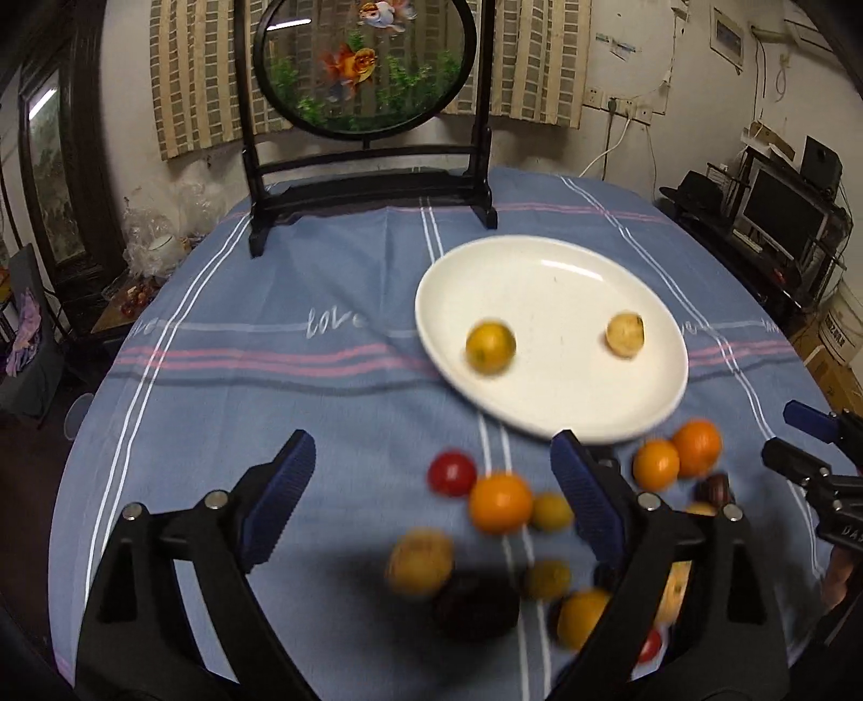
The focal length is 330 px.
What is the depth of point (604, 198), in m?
0.541
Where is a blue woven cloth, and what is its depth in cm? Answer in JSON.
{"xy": [270, 378], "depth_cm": 24.8}
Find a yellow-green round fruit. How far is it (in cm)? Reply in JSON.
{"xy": [490, 347], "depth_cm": 23.5}
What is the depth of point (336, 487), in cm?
19.2
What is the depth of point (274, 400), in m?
0.234
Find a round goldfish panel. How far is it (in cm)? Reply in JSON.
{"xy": [367, 65], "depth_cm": 32.1}
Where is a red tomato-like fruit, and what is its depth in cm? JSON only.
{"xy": [452, 473], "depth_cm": 18.1}
